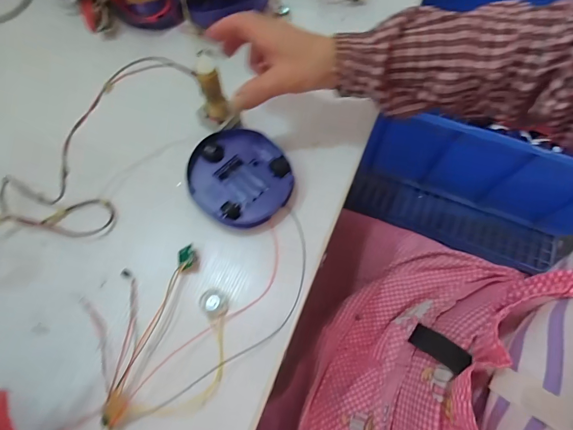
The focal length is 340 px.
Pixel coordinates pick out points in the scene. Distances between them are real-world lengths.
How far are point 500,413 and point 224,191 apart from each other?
29.7 centimetres

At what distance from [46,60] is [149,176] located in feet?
0.834

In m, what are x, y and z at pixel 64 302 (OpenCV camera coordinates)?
(-0.220, 0.087, 0.340)

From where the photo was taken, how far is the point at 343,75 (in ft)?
1.035

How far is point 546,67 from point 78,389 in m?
0.492

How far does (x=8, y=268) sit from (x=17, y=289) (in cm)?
2.6

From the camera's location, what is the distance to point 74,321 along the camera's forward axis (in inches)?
13.40

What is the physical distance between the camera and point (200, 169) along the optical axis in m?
0.370

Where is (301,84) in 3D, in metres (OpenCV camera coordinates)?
(0.014, -0.124, 0.325)

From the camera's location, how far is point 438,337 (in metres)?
0.350

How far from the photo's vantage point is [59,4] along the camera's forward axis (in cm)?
47.9

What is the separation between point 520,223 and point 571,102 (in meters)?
0.542

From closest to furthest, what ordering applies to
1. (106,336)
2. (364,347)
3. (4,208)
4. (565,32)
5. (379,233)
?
(565,32), (106,336), (4,208), (364,347), (379,233)

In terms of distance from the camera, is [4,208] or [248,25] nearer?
[248,25]

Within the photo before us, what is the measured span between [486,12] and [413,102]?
91 millimetres

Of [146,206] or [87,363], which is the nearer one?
[87,363]

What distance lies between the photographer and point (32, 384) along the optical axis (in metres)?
0.303

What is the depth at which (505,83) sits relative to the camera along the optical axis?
1.017 feet

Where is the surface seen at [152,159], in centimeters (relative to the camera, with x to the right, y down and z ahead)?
(-15.6, -6.5, 39.8)

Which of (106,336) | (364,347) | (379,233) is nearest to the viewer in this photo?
(106,336)

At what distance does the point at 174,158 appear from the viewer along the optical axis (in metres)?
0.400

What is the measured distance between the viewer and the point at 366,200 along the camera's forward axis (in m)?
0.791

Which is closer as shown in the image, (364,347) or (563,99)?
(563,99)
